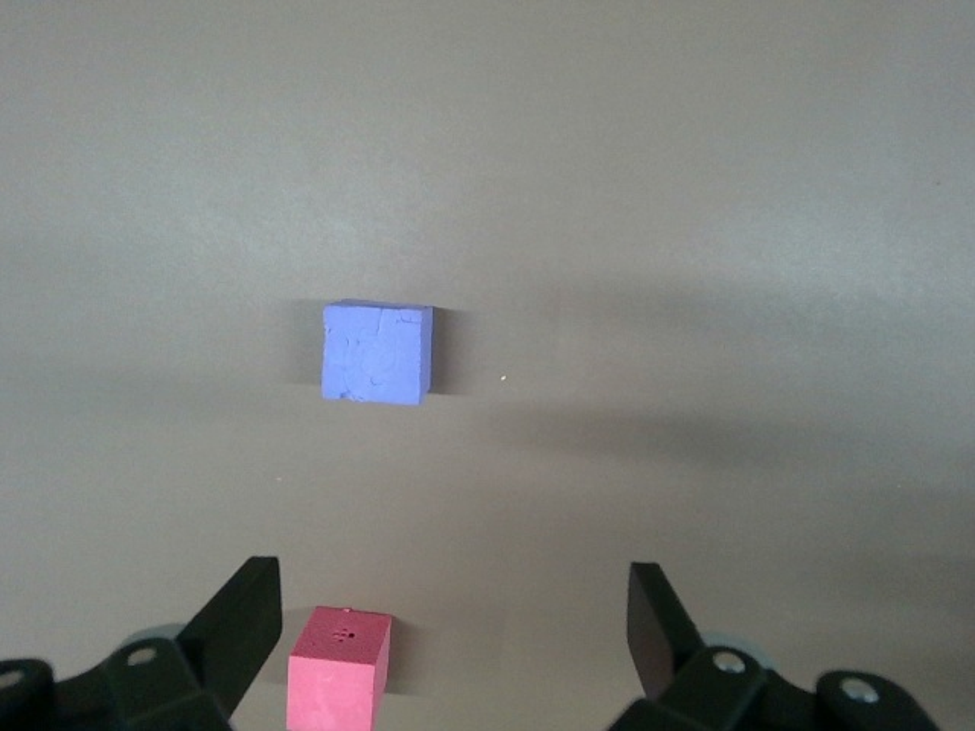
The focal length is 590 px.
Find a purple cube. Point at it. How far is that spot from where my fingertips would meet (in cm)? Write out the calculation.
Where the fingertips would meet: pixel (455, 595), depth: about 16.4 cm
Purple cube: pixel (378, 355), depth: about 36.1 cm
Forward = object depth - fingertip depth = 36.1 - 16.4 = 19.7 cm
Right of the fingertips: about -5.9 cm
Down from the fingertips: about -7.2 cm
Total distance = sqrt(forward^2 + right^2 + down^2) = sqrt(19.7^2 + (-5.9)^2 + (-7.2)^2) = 21.8 cm
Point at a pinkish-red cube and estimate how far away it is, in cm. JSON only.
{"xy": [342, 667], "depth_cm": 39.9}
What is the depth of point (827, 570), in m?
0.439
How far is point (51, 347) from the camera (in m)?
0.422
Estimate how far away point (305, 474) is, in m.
0.436
